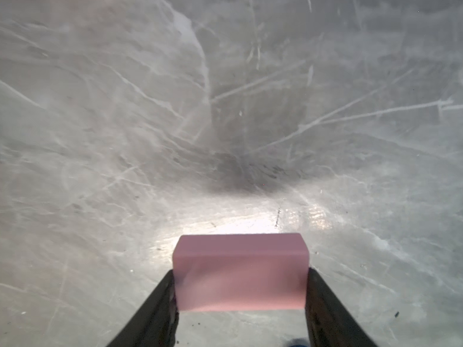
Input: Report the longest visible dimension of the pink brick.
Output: 59 mm
